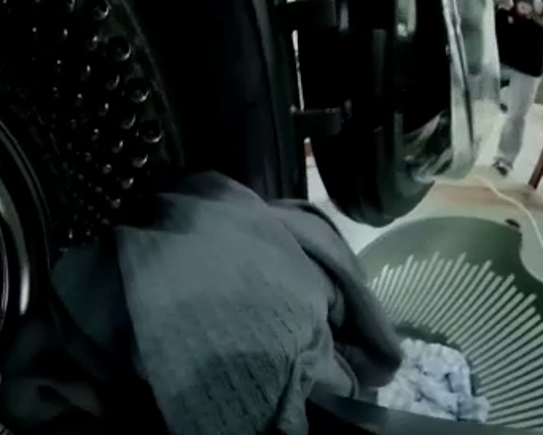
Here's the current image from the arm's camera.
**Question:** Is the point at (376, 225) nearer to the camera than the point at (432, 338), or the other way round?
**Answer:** The point at (376, 225).

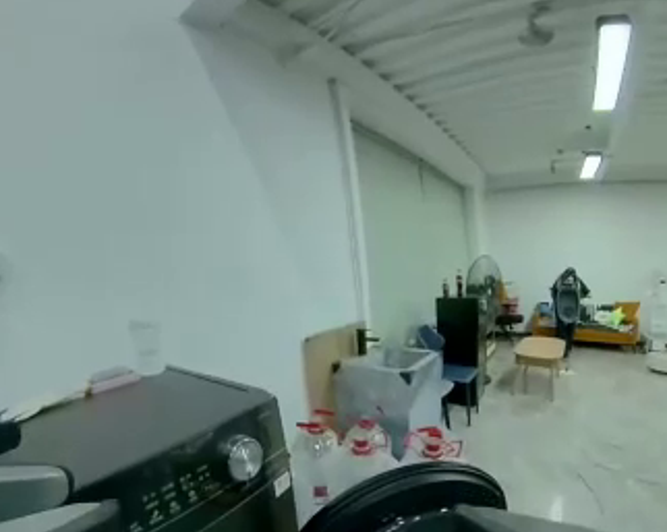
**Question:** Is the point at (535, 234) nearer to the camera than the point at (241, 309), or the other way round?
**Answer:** The point at (241, 309).

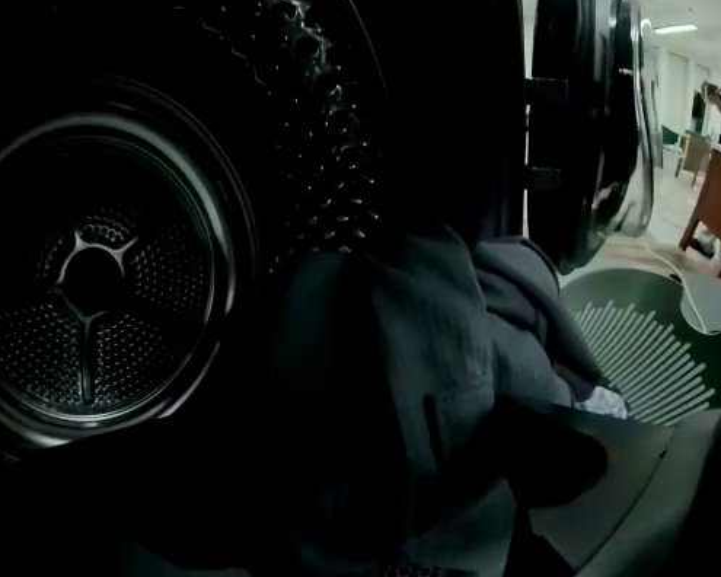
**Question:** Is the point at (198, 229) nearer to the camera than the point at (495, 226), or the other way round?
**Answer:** The point at (495, 226).

